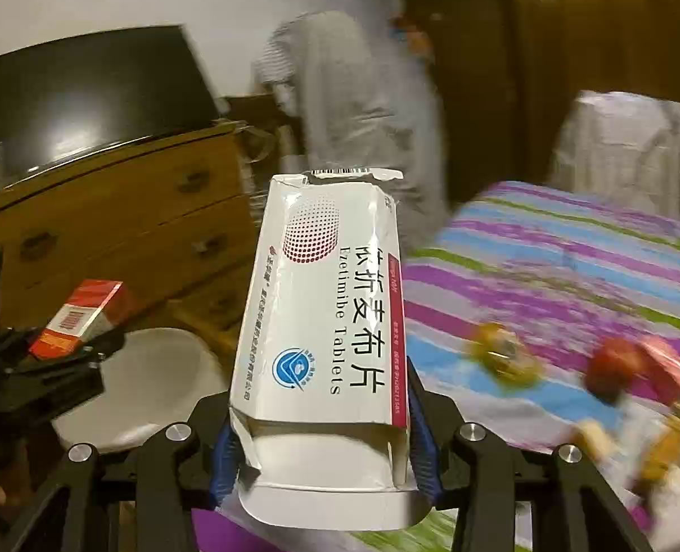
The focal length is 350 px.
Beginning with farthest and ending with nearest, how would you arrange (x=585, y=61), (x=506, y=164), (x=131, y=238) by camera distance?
(x=506, y=164), (x=585, y=61), (x=131, y=238)

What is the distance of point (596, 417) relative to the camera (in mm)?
293

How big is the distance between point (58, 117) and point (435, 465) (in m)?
1.148

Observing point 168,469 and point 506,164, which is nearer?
point 168,469

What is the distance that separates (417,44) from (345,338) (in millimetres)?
2760

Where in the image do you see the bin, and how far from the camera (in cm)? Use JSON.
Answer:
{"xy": [141, 389], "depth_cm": 49.9}

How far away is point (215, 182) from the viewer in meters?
0.911

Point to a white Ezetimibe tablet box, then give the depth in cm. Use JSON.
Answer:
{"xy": [327, 316], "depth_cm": 10.5}

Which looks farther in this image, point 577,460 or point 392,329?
point 392,329

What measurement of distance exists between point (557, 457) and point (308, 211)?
0.379 ft

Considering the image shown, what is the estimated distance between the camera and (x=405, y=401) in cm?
9.2

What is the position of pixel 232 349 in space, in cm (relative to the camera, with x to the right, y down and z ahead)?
(-14.8, 10.2, 45.5)

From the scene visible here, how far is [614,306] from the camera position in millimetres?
470

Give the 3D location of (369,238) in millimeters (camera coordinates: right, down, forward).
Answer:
(10, -13, 119)

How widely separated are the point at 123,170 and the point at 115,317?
2.087 ft

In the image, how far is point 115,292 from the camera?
9.26 inches

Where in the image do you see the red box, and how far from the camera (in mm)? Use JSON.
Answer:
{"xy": [82, 322], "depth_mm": 208}

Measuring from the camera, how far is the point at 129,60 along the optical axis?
0.848 m

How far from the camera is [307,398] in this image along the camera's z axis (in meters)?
0.092

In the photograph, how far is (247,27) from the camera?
128.1cm
